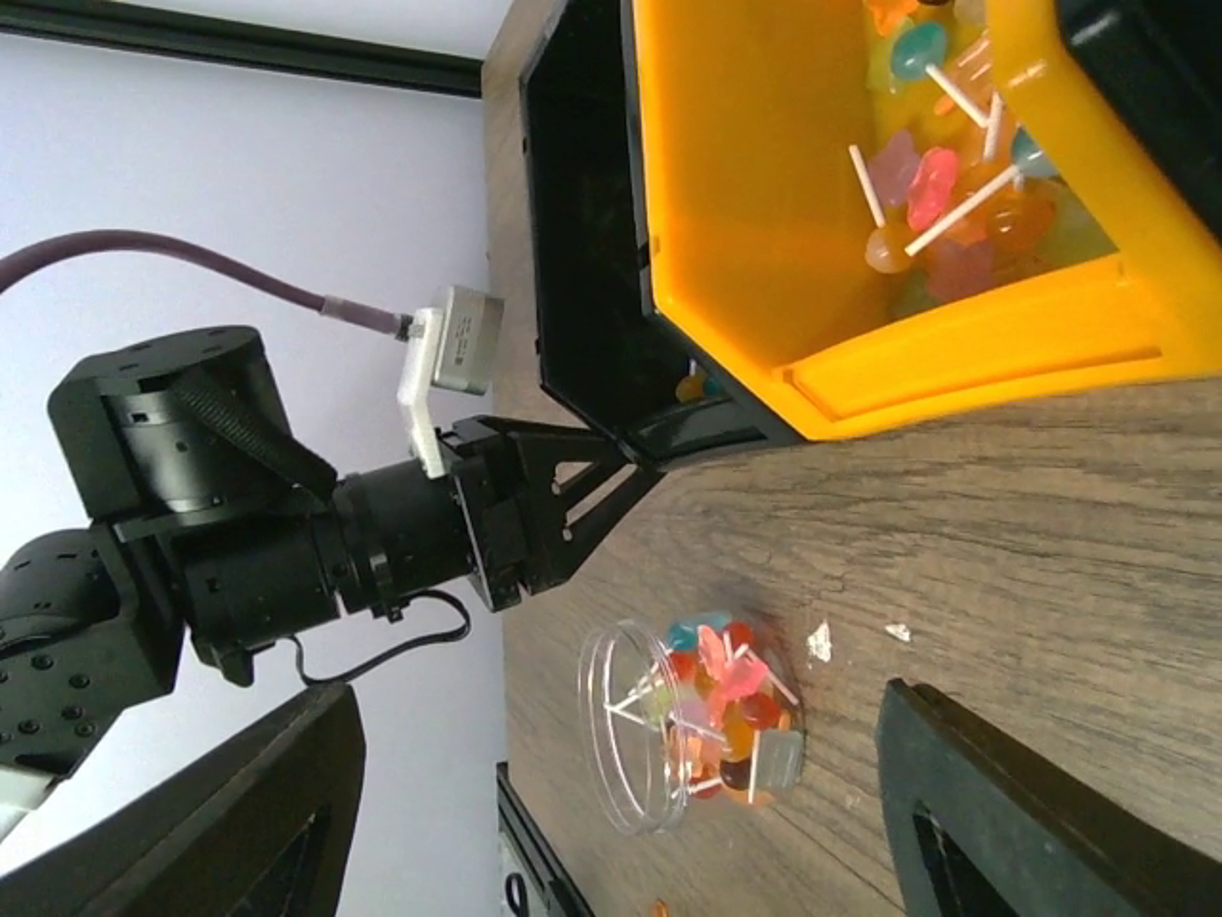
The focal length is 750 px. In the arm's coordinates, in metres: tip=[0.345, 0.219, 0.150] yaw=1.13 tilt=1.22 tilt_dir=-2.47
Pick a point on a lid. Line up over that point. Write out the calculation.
Lid: at (625, 679)
Spot straight below the gripper: right of the picture
Offset right in the picture ≈ -0.204 m
Offset up in the picture ≈ -0.061 m
Picture right, in the arm's axes = (cos(yaw), sin(yaw)) = (cos(1.13), sin(1.13)) = (0.427, 0.904)
Picture up, in the arm's axes = (-sin(yaw), cos(yaw)) = (-0.904, 0.427)
Move = offset right × picture right + offset up × picture up = -0.204 × (0.427, 0.904) + (-0.061) × (-0.904, 0.427) = (-0.032, -0.210) m
New position = tip + move = (0.345, 0.219) + (-0.032, -0.210) = (0.313, 0.009) m
Length of the move = √((-0.032)² + (-0.210)²) = 0.212 m
Lined up before the move (within 0.02 m)? 0.212 ≥ 0.02, so no
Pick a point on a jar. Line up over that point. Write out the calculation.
Jar: at (694, 702)
Spot straight below the gripper: right of the picture
Offset right in the picture ≈ -0.182 m
Offset up in the picture ≈ -0.067 m
Picture right, in the arm's axes = (cos(yaw), sin(yaw)) = (cos(1.13), sin(1.13)) = (0.427, 0.904)
Picture up, in the arm's axes = (-sin(yaw), cos(yaw)) = (-0.904, 0.427)
Move = offset right × picture right + offset up × picture up = -0.182 × (0.427, 0.904) + (-0.067) × (-0.904, 0.427) = (-0.017, -0.193) m
New position = tip + move = (0.345, 0.219) + (-0.017, -0.193) = (0.328, 0.026) m
Length of the move = √((-0.017)² + (-0.193)²) = 0.194 m
Lined up before the move (within 0.02 m)? 0.194 ≥ 0.02, so no
